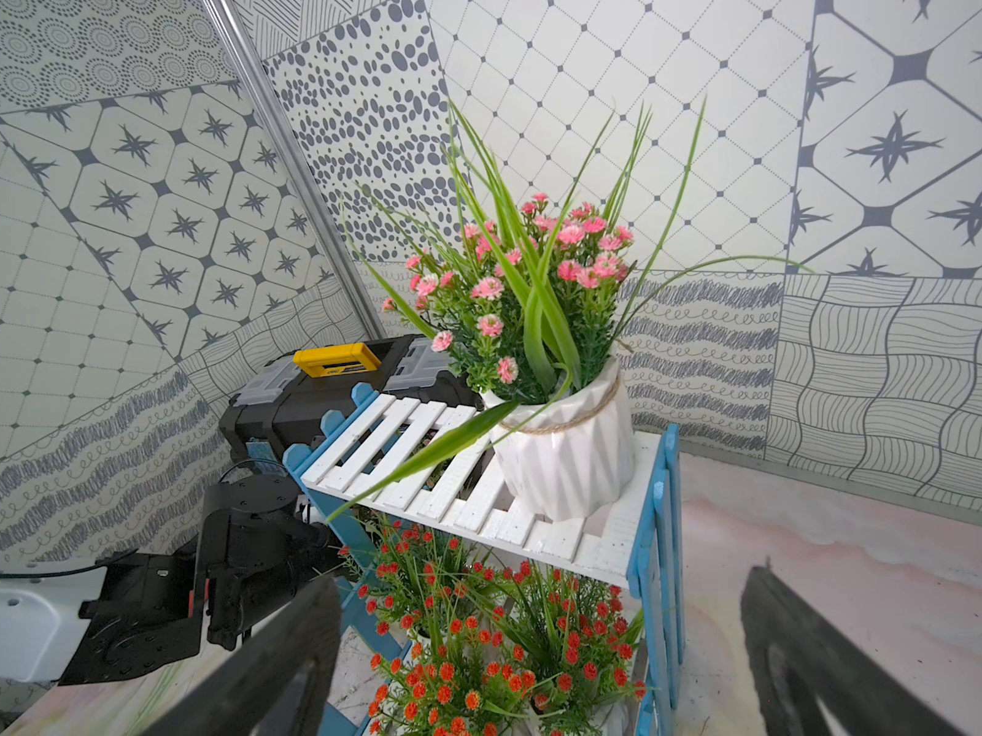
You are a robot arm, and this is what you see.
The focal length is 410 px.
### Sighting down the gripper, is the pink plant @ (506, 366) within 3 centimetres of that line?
yes

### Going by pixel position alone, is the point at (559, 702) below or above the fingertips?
below

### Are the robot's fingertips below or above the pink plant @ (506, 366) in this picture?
below

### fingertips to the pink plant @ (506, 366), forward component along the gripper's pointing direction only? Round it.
about 0.09 metres

